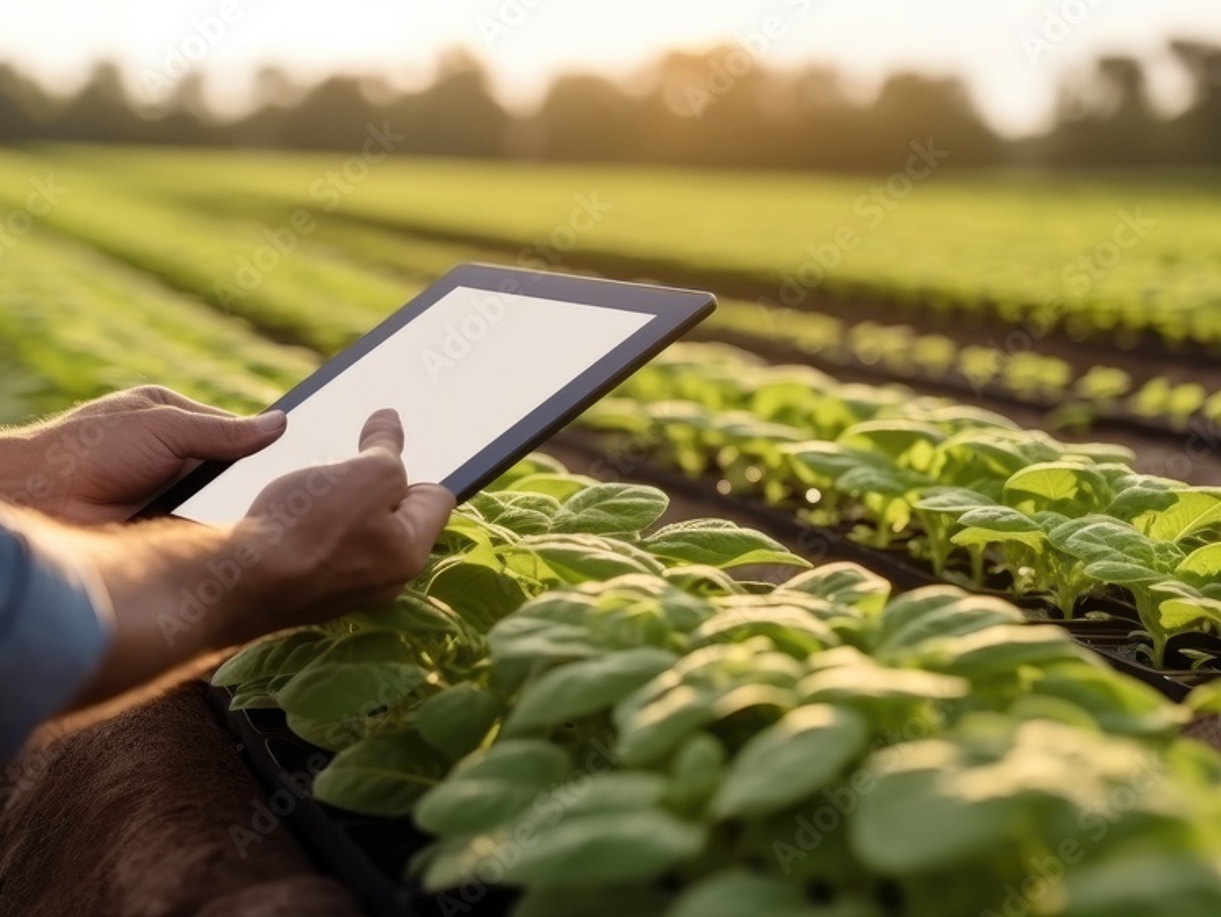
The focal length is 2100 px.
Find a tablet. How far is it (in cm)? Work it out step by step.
Pixel: (457, 382)
Edges: (143, 514), (707, 293)
Size in the image = sqrt((707 - 143)^2 + (514 - 293)^2) = 606 px
True size ≈ 29.0 cm
Depth = focal length * true size / size in the image = 2100 * 29.0 / 606 = 100.5 cm
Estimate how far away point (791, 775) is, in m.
0.682
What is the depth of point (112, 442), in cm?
102.1
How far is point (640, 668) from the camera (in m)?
0.761
